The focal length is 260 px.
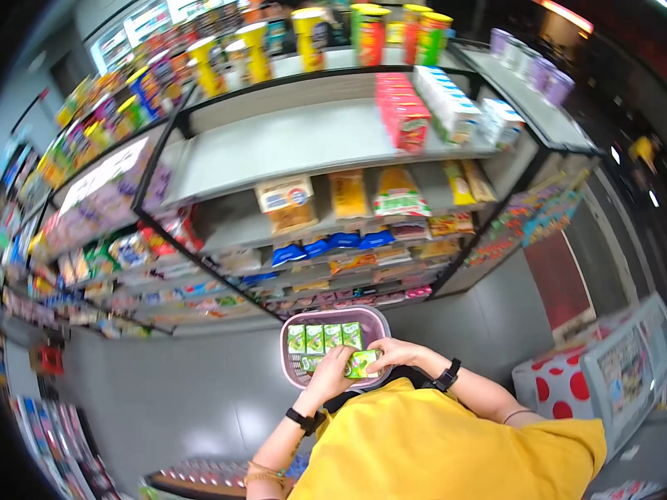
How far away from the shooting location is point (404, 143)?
490mm

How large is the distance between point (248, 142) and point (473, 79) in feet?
2.24

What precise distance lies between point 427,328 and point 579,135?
140.6 cm

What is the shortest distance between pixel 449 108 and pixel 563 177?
396 mm

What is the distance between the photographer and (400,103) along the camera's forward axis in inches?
17.90

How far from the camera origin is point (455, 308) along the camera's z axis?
167.5 cm

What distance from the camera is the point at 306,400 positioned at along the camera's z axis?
486 mm

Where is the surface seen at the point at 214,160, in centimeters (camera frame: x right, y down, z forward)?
(-31.1, -22.4, 58.1)

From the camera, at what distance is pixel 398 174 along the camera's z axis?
70.8cm

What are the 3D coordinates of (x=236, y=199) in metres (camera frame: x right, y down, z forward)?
(-0.313, -0.159, 0.771)

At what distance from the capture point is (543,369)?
3.318ft

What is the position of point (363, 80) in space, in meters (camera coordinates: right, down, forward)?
(0.077, -0.516, 0.654)

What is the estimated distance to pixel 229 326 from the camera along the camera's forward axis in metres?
1.56

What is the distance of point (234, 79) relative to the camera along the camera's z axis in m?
0.66

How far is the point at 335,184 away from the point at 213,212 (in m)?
0.40

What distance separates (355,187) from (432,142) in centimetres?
23.1

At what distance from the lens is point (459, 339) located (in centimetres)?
160.2

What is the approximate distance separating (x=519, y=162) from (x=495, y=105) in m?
0.17
